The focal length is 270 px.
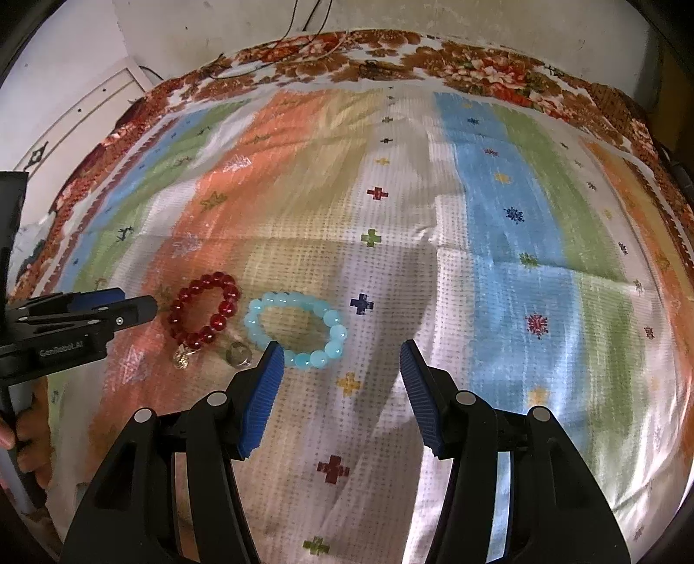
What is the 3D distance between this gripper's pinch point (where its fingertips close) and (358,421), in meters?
0.054

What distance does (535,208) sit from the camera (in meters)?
0.226

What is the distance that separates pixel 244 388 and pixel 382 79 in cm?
60.0

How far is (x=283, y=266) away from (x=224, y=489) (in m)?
0.184

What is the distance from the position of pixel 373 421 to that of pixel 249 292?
0.445ft

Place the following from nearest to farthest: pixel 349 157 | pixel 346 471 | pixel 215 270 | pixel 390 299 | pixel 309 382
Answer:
pixel 346 471
pixel 309 382
pixel 390 299
pixel 215 270
pixel 349 157

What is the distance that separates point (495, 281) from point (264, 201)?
0.232 meters

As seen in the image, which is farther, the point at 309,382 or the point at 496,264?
the point at 496,264

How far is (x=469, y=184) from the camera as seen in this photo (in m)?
0.243

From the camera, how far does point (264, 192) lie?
270 mm

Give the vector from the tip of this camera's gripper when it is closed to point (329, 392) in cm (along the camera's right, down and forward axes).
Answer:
(-1.2, 3.3, 3.3)

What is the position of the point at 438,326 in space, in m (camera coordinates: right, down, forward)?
(0.064, 0.029, 0.176)

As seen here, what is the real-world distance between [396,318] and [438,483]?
11.8 centimetres

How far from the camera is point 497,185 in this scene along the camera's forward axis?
0.244 metres

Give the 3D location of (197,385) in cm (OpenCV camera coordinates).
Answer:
(-11.2, 7.6, 16.9)

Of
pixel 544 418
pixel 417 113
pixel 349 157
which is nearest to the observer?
pixel 544 418

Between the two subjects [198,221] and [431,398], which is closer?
[431,398]

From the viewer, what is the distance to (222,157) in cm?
32.7

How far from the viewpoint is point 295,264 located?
0.213 m

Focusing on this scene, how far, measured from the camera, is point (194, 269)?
22.6cm

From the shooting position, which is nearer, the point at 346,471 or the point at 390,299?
the point at 346,471

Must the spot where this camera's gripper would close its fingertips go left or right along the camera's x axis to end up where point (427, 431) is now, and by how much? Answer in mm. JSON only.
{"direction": "right", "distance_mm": 26}

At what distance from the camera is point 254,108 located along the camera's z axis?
0.404 meters

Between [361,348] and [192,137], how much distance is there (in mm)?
495

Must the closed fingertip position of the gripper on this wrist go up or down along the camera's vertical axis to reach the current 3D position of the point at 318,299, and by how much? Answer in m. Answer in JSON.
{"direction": "up", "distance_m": 0.025}

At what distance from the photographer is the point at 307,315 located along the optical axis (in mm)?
191

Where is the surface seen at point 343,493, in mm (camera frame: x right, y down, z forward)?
(-2, 127, 126)
